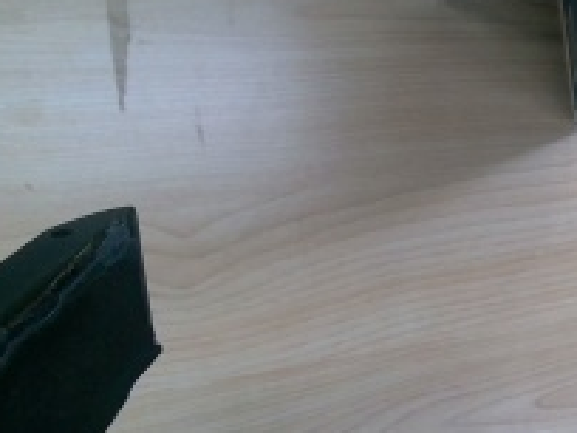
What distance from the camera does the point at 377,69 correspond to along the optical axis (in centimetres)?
32.2

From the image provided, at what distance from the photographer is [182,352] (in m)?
0.312

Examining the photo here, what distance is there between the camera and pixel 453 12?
325 mm

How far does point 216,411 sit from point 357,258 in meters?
0.103

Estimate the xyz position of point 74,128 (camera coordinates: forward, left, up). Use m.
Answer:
(0.314, 0.100, 0.042)

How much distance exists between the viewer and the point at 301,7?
1.053 ft

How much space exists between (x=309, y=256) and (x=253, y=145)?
0.063m

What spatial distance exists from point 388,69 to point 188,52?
10.2cm

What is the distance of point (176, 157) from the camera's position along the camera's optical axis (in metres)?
0.315

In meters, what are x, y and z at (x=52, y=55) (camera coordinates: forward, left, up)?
(0.315, 0.111, 0.077)

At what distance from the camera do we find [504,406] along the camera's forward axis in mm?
318

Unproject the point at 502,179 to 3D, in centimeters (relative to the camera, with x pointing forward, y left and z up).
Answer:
(32.2, -11.7, 2.0)

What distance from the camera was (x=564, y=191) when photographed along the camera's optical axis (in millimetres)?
324

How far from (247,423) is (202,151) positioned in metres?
0.137

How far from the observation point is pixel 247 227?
31.5cm

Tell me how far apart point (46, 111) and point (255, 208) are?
0.354 ft

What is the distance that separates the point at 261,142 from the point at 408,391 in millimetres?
150

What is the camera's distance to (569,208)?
1.062 feet
